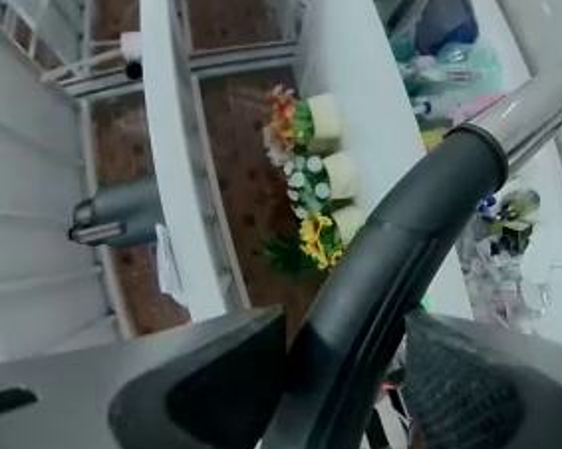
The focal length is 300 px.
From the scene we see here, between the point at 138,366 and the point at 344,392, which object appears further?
the point at 344,392

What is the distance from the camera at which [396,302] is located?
0.322ft

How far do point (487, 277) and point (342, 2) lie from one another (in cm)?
93.4

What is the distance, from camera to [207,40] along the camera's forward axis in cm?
112.1

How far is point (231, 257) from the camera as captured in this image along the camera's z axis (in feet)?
3.479

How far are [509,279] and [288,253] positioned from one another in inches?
26.81

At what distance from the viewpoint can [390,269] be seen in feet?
0.321

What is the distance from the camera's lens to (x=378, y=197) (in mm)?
670

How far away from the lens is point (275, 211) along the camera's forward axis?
3.707 feet

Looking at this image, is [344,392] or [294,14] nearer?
[344,392]

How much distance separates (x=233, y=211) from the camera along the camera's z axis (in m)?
1.117

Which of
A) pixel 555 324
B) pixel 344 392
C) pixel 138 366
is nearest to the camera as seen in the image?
pixel 138 366

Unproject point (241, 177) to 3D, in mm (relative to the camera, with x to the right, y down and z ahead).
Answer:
(-150, -170, 1123)

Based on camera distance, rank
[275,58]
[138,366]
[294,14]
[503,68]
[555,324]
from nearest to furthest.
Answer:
1. [138,366]
2. [503,68]
3. [555,324]
4. [294,14]
5. [275,58]

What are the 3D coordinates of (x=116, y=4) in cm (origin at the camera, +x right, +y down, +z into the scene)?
(-78.8, -91.9, 107.8)

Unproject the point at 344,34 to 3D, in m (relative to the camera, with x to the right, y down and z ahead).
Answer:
(0.135, -0.439, 0.596)

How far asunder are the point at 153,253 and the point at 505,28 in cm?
133.1

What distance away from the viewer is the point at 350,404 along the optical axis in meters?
0.102

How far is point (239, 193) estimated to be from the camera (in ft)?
3.679

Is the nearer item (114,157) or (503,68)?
(503,68)

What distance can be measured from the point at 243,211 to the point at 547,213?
3.195ft

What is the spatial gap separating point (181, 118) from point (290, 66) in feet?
2.796

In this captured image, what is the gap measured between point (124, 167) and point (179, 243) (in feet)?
2.606
